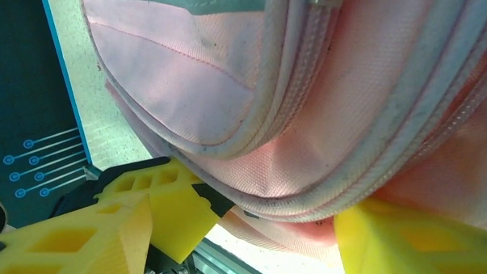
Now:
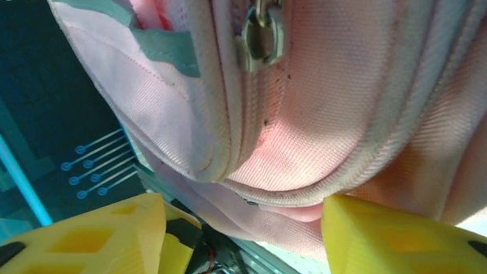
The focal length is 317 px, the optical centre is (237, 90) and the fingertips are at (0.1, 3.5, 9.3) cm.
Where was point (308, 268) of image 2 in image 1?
[265, 262]
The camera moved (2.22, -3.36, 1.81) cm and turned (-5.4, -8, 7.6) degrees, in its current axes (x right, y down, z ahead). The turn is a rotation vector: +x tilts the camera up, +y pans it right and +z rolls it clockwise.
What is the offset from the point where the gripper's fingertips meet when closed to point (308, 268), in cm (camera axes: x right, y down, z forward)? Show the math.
Match in image 1: (265, 262)
Lens distortion: small
With the camera's turn undone = (265, 262) rotated by (5.4, 8, -7.6) degrees = (328, 221)
Parallax in y = 221 - 268 = -47 px
Pixels from centre = 221 - 90 = 131 px
Depth = (focal length * move down - pixels from centre * move ahead) / parallax = (317 * (-3.36) - 131 * 1.81) / (-47) = (-1065.12 - 237.11) / (-47) = -1302.23 / (-47) = 27.7 cm
Right of the camera = (x - centre x) * depth / focal length = (308 - 237) * 27.7 / 317 = 6.2 cm
Down from the camera = (y - centre y) * depth / focal length = (268 - 90) * 27.7 / 317 = 15.6 cm
From the fingertips = (right, down, depth) - fingertips = (6.2, 15.6, 27.7) - (0.1, 3.5, 9.3) = (6.1, 12.1, 18.4) cm
Between the fingers? no
